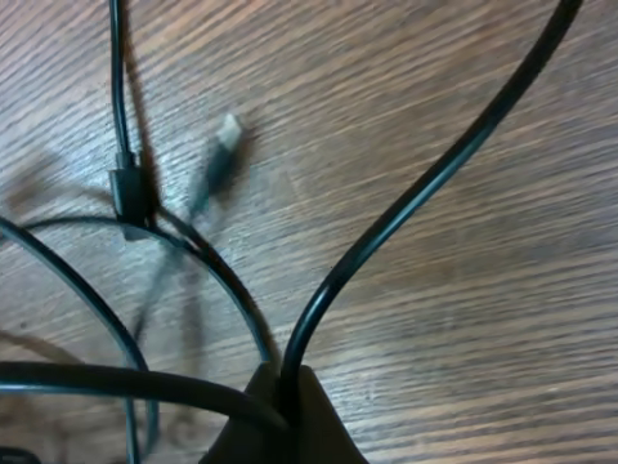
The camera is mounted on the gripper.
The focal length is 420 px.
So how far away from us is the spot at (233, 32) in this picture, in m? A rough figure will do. Somewhere near 0.11 m.
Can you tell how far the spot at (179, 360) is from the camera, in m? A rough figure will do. 0.14 m or so.
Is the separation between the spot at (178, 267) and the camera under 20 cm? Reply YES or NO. YES
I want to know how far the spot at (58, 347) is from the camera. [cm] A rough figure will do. The depth is 15 cm.
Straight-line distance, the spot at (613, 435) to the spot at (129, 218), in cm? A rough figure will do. About 14 cm.
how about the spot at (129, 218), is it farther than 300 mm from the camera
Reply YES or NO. NO
